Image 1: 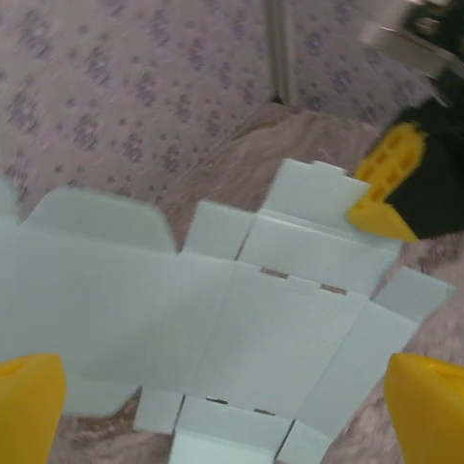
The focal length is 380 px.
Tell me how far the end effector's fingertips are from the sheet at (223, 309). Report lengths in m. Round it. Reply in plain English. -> It measures 0.18 meters.
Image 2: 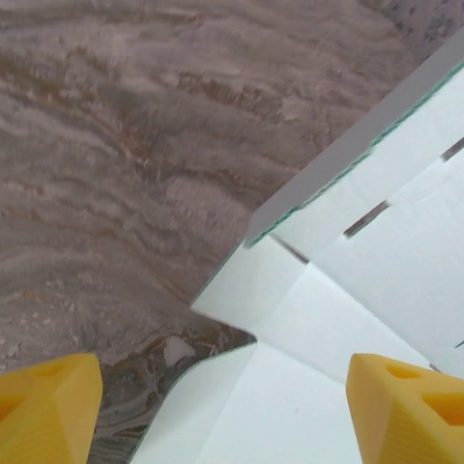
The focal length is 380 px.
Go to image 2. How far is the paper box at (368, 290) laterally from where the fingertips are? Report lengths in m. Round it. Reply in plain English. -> About 0.07 meters right, I think.
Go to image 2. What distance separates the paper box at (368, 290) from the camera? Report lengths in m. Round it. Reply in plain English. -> Maybe 0.17 meters.
